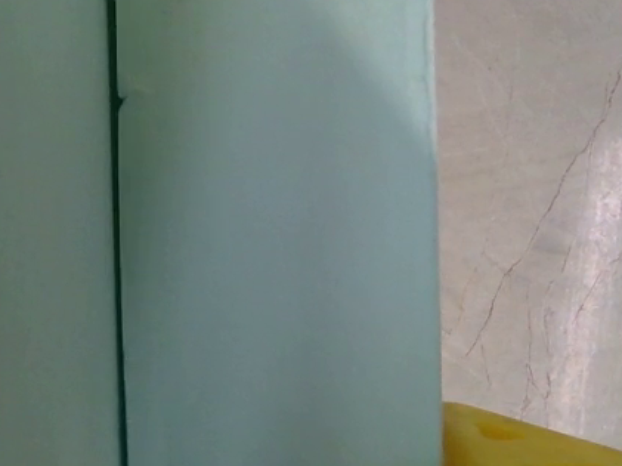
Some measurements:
If you stretched a string from point (504, 206) straight to point (541, 420), how long would it be? [cm]
6.5 cm
Estimate depth: point (409, 49). [cm]
7.9 cm
Camera distance of point (287, 11)? [cm]
7.6 cm
what depth is point (245, 224) at
[cm]
7.5 cm
Camera distance of point (322, 62)? [cm]
7.6 cm
